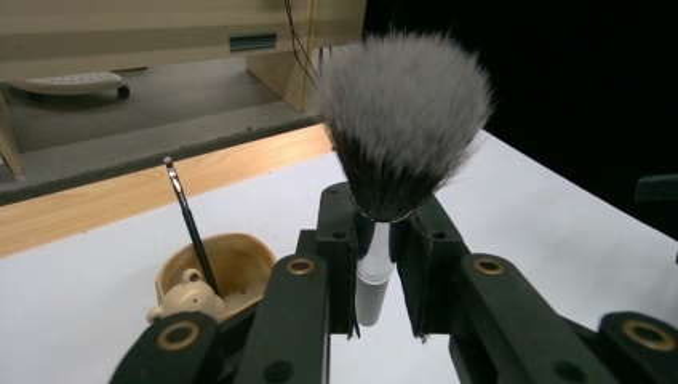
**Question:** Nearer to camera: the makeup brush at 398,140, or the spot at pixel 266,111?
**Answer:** The makeup brush at 398,140

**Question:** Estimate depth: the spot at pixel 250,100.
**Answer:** 1834 millimetres

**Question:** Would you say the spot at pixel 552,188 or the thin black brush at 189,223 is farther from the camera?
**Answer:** The spot at pixel 552,188

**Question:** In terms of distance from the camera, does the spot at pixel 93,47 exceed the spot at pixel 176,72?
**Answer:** No

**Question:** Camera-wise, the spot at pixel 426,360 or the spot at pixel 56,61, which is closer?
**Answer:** The spot at pixel 426,360

